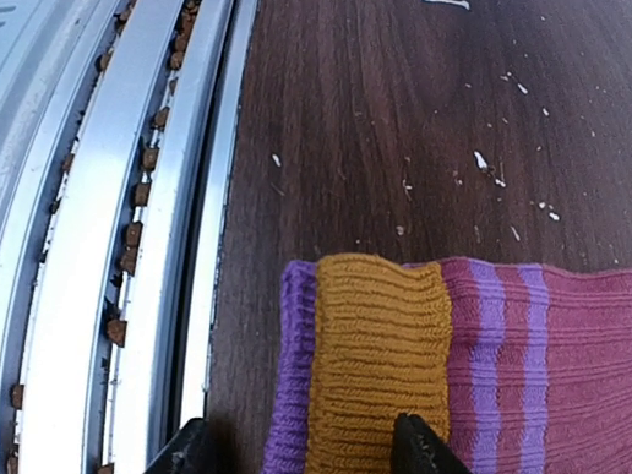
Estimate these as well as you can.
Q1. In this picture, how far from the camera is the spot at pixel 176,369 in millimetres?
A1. ~109mm

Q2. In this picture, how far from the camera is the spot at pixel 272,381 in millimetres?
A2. ~109mm

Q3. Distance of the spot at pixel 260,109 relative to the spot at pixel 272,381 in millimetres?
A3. ~90mm

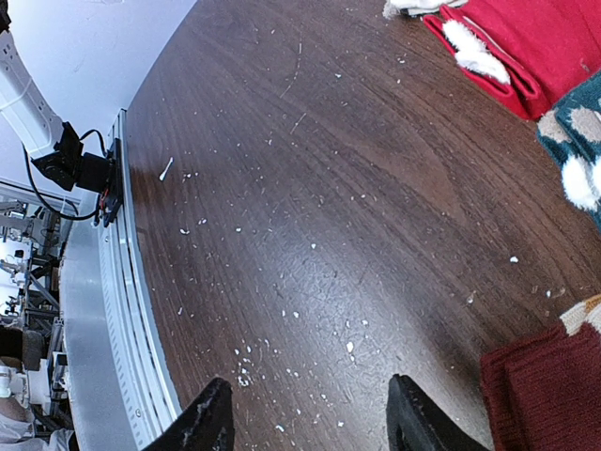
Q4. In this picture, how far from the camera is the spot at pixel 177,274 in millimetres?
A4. ~277mm

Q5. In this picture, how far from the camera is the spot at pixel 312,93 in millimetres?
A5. ~214mm

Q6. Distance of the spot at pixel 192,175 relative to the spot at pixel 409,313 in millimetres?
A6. ~243mm

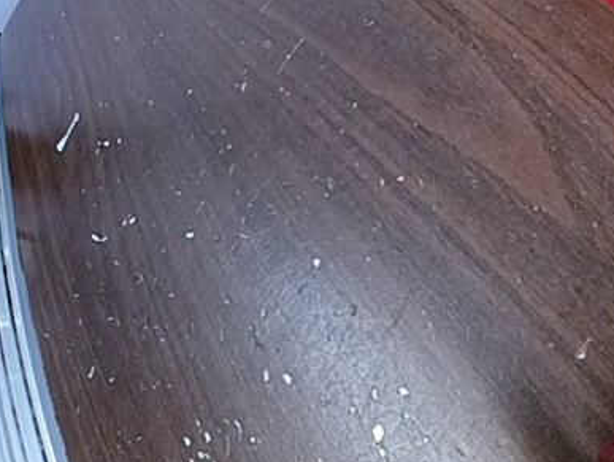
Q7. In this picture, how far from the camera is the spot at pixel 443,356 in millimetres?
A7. ~149mm

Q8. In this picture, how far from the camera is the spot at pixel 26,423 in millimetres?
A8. ~306mm

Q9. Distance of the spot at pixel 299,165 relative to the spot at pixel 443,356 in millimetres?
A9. ~89mm

